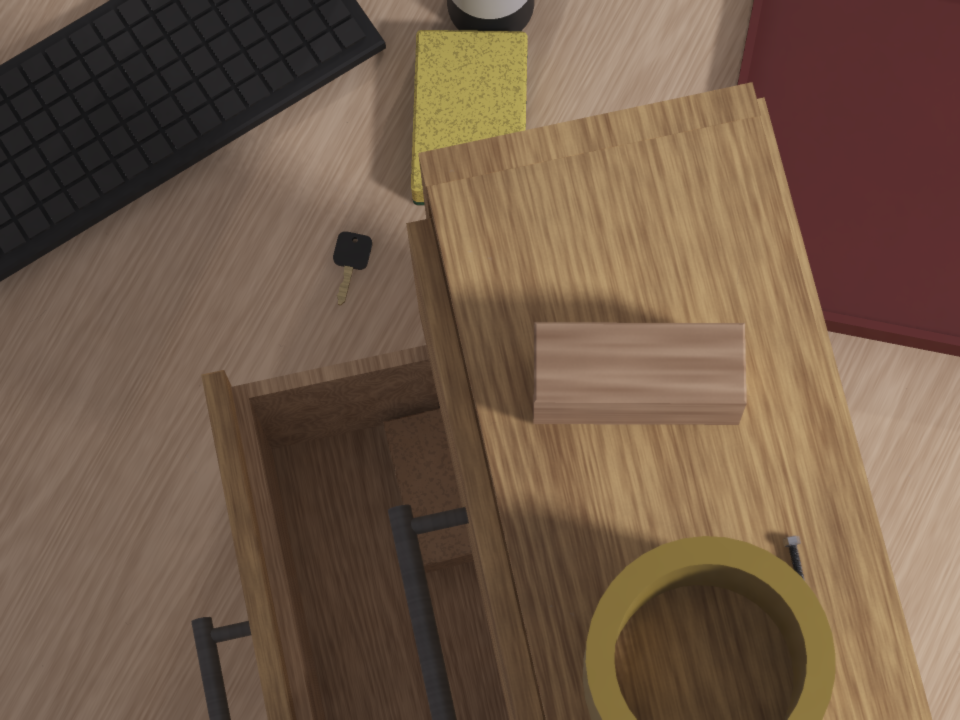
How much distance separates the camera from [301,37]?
1.589m

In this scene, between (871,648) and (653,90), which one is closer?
(871,648)

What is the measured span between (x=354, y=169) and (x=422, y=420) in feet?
1.027

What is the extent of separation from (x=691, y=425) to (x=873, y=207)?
1.968ft

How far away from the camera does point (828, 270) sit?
154.9 cm

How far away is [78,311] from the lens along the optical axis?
5.099 ft

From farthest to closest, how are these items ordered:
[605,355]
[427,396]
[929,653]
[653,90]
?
[653,90]
[929,653]
[427,396]
[605,355]

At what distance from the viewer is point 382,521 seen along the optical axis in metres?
1.325

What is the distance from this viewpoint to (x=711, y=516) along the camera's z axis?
0.990 meters

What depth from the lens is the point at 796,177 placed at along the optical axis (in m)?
1.567

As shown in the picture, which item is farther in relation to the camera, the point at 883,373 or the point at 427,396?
the point at 883,373

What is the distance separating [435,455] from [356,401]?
2.40 inches

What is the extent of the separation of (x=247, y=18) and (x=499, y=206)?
611 mm

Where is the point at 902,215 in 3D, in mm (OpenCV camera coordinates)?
(281, -96, 1559)

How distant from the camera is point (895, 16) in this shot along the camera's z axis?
1597mm

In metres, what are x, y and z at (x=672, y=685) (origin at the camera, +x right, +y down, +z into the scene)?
(0.080, 0.135, 0.971)

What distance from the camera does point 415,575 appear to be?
1071 mm
